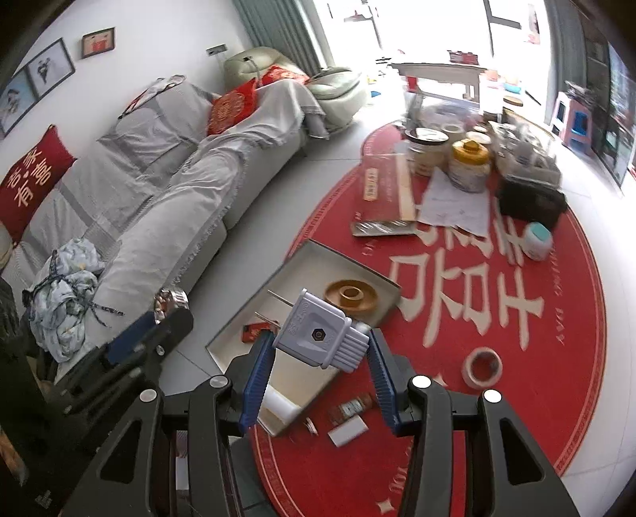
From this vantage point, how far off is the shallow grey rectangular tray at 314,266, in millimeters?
466 millimeters.
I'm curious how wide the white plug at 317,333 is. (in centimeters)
4 centimeters.
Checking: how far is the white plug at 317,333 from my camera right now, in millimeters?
111 millimeters.
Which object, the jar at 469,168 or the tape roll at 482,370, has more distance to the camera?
The jar.
